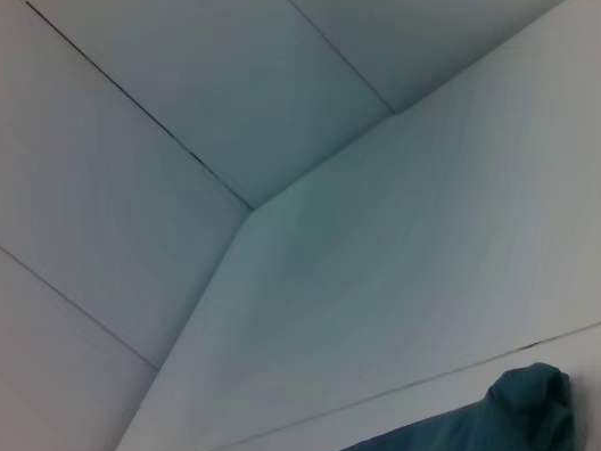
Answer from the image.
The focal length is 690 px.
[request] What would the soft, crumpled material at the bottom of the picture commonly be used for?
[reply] Making clothes or coverings
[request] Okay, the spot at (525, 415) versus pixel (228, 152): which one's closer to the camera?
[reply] spot at (525, 415)
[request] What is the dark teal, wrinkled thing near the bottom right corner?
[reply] It looks like a piece of bunched-up fabric.
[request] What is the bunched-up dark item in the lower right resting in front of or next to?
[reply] It is next to a pale, smooth panel.
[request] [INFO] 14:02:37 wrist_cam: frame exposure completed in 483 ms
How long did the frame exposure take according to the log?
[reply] The frame exposure took 483 ms.
